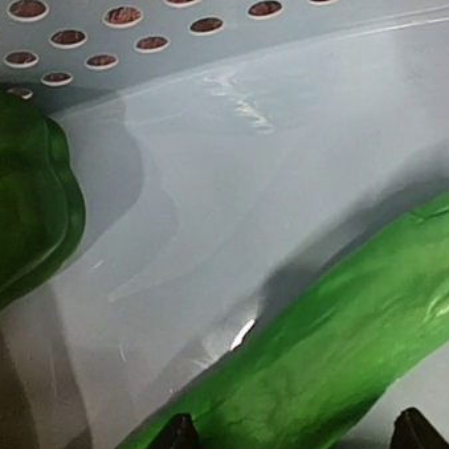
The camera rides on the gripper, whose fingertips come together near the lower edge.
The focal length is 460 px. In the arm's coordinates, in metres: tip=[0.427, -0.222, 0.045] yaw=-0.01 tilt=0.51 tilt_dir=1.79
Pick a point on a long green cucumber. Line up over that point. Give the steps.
Long green cucumber: pixel (299, 383)
Going straight down, the gripper lands at: (297, 433)
Offset right in the picture ≈ 0.001 m
Offset up in the picture ≈ 0.013 m
Picture right, in the arm's axes = (cos(yaw), sin(yaw)) = (cos(-0.01), sin(-0.01)) = (1.000, -0.010)
Picture up, in the arm's axes = (-sin(yaw), cos(yaw)) = (0.010, 1.000)
Move = offset right × picture right + offset up × picture up = 0.001 × (1.000, -0.010) + 0.013 × (0.010, 1.000) = (0.001, 0.013) m
Goal = tip + move = (0.427, -0.222) + (0.001, 0.013) = (0.428, -0.209) m
Distance to move = √(0.001² + 0.013²) = 0.013 m
Lined up to begin with (within 0.02 m)? 0.013 < 0.02, so yes
